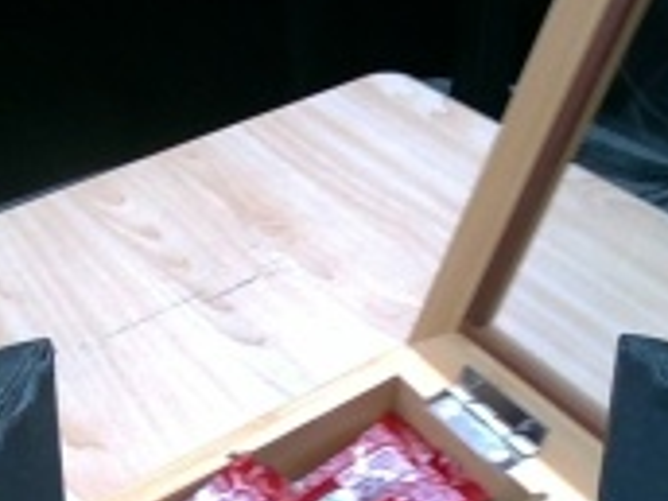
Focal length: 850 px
Camera-to-point at 359,172 range, in metres? Just the number.
=> 0.551
closest to cam between the point at 9,13 and the point at 588,467?
=> point at 588,467
Could you work out the distance between the point at 588,467 and the point at 9,13, in metres? Just the number.
=> 1.133
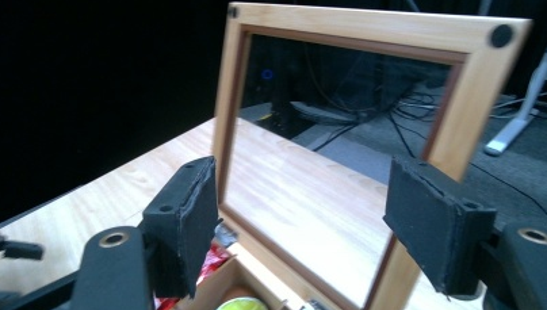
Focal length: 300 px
Camera-to-point at 294,244 range, in metres? Just the number.
=> 0.270
closest to cam between the point at 504,130 and the point at 360,242?
=> point at 360,242
Could you work out the distance between the point at 504,130 and the point at 132,145, in metres? Just the number.
=> 1.818
